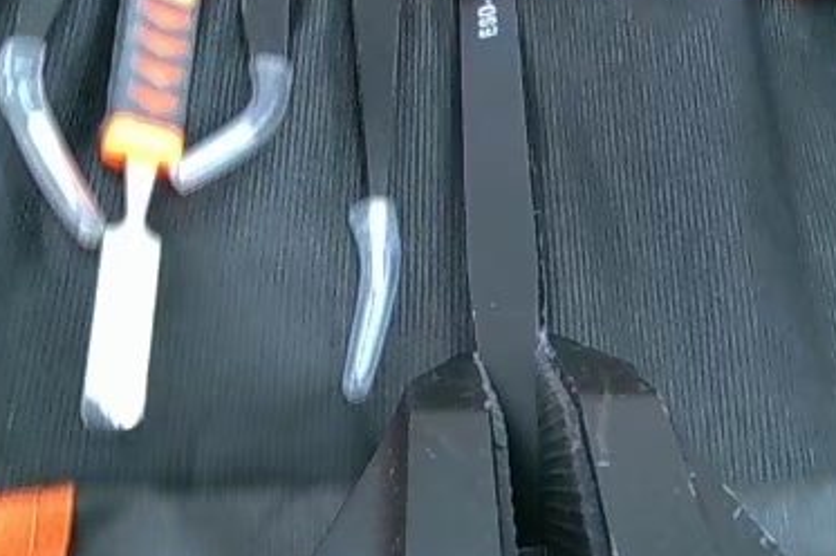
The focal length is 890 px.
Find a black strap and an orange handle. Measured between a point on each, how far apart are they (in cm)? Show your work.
Black strap: pixel (494, 102), depth ≈ 13.1 cm
Orange handle: pixel (151, 84), depth ≈ 12.0 cm
Gap in the image plane ≈ 4.7 cm
Depth gap = 13.1 - 12.0 = 1.1 cm
Total distance = √(gap in the image plane² + depth gap²) = √(4.7² + 1.1²) = 4.8 cm
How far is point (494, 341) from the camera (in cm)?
11.0
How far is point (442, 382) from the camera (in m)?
0.087
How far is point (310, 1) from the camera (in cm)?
13.6
